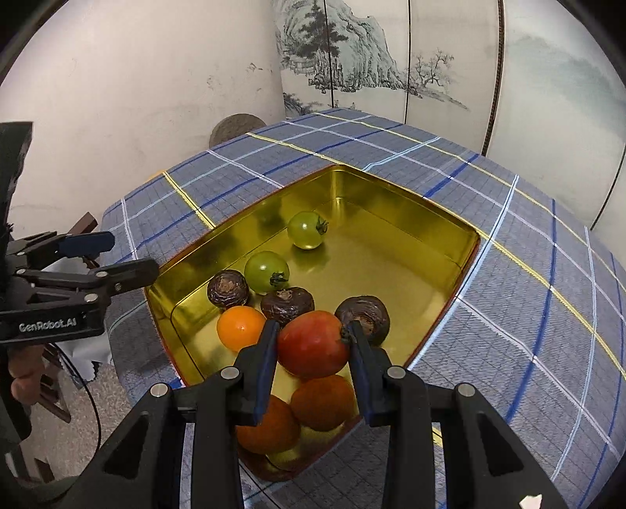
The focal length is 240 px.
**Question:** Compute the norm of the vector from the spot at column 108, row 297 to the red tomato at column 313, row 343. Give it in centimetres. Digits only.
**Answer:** 11.1

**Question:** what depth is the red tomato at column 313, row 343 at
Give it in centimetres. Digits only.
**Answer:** 9.4

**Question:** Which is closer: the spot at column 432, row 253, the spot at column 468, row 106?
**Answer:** spot at column 432, row 253

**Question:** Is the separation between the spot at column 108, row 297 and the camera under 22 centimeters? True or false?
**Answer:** True.

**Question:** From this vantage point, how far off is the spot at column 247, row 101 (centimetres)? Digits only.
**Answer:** 137.4

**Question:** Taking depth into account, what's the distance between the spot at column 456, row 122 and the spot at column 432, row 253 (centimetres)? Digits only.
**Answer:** 82.3

